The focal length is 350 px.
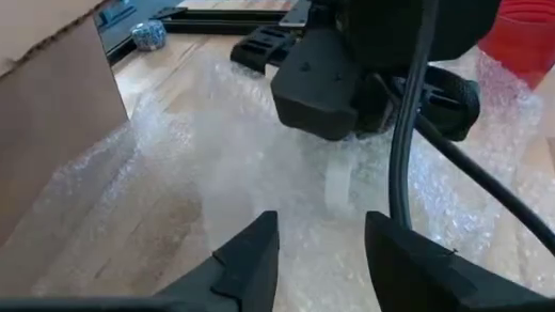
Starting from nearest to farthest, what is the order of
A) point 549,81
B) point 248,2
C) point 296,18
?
point 549,81 < point 296,18 < point 248,2

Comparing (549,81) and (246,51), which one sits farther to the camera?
(549,81)

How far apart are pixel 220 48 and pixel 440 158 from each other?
444mm

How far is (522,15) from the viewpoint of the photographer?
1.272 feet

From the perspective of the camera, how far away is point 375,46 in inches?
5.72

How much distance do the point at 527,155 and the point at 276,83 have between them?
305 mm

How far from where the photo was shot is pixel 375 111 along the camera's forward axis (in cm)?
20.6

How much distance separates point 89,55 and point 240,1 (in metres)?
0.554

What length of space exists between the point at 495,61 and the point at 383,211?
0.233 metres

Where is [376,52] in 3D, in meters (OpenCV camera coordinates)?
(0.042, -0.044, 0.147)

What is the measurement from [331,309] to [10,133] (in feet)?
0.958

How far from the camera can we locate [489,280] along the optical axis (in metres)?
0.062

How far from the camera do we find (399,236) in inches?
3.28

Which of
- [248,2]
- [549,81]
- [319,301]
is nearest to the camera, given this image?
[319,301]

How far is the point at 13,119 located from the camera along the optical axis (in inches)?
11.21

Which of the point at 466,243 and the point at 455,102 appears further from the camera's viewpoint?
the point at 466,243

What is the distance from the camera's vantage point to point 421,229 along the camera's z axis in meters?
0.305

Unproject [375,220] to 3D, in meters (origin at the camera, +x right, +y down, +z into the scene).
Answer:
(0.028, 0.018, 0.096)

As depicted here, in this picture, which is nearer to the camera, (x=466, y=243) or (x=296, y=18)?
(x=466, y=243)

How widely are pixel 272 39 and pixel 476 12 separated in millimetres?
190

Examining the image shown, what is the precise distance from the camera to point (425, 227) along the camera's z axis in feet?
1.001

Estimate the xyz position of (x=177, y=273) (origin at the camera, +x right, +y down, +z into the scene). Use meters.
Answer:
(-0.090, 0.105, 0.311)

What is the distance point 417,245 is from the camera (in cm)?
7.8
